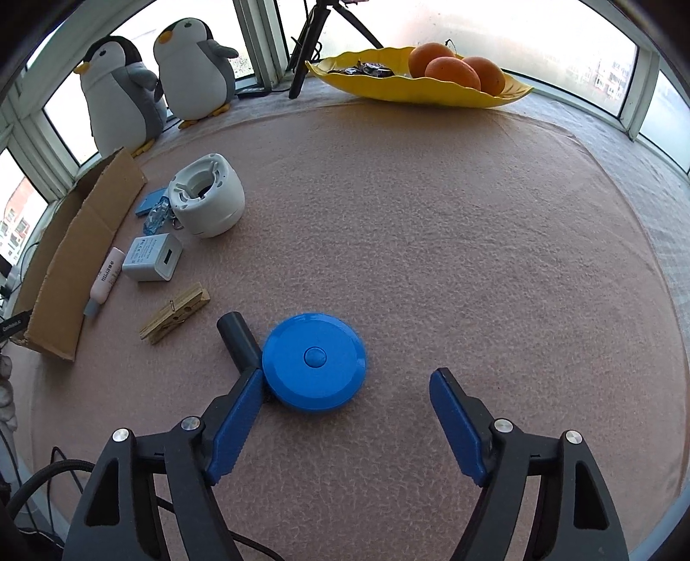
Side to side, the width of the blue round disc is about 47 millimeters.
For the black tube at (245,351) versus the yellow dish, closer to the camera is the black tube.
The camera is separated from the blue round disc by 117 millimeters.
